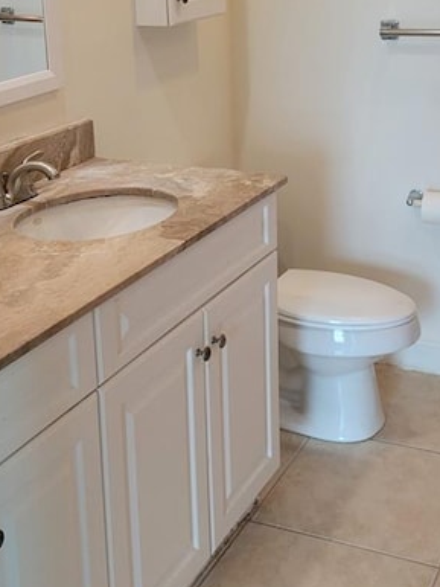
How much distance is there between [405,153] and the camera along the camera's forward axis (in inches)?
124

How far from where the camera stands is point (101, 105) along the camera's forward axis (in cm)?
262

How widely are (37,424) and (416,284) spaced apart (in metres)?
1.97

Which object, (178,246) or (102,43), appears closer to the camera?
(178,246)

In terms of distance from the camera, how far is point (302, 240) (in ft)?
11.3

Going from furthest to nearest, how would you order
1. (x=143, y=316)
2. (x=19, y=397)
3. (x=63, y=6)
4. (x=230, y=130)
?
(x=230, y=130)
(x=63, y=6)
(x=143, y=316)
(x=19, y=397)

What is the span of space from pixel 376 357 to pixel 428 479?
36 centimetres

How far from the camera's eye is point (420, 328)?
128 inches

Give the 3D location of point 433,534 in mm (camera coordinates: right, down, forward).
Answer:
(533, 598, 2511)

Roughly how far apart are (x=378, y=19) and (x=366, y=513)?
4.94 ft

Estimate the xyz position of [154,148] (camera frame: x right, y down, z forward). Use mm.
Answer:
(-195, -431, 2917)

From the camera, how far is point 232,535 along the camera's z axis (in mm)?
2529

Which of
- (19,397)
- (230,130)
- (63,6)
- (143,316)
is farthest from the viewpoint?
(230,130)

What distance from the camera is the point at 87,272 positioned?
1771 mm

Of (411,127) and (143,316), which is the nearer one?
(143,316)

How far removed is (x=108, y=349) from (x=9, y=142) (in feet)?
2.49

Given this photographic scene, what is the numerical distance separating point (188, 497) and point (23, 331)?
0.75m

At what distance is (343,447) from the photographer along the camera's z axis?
9.59 ft

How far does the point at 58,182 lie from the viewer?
2.36 meters

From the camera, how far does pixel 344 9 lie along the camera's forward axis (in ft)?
10.2

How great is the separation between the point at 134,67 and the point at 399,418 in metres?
1.33

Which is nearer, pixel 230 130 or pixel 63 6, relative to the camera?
pixel 63 6

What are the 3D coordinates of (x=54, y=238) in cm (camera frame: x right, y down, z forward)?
(-37, -12, 222)
